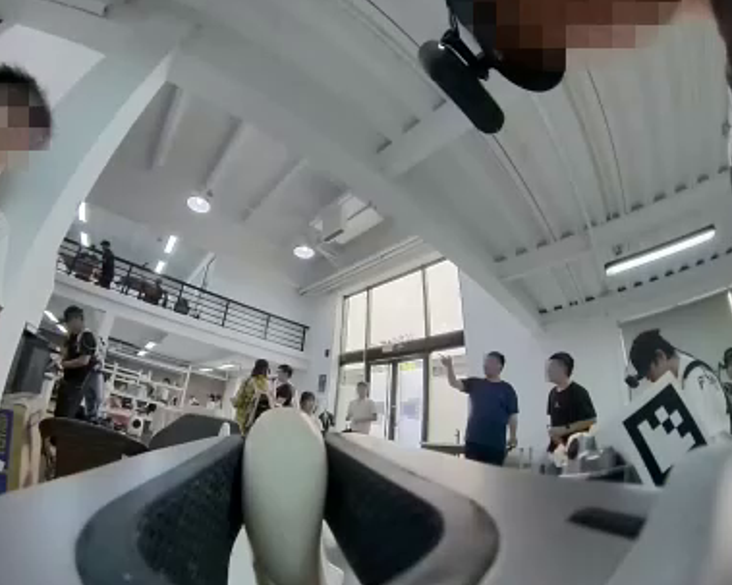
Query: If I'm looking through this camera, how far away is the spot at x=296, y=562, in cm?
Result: Around 6.9 cm.
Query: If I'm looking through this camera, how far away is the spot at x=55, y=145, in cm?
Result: Around 49.0 cm.
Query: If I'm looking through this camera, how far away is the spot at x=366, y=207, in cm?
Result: Around 595.4 cm.
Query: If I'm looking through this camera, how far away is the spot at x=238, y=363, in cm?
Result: Around 634.0 cm.
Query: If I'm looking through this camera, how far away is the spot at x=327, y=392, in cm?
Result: Around 682.0 cm.
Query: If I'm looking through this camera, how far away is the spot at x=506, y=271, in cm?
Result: Around 312.4 cm.
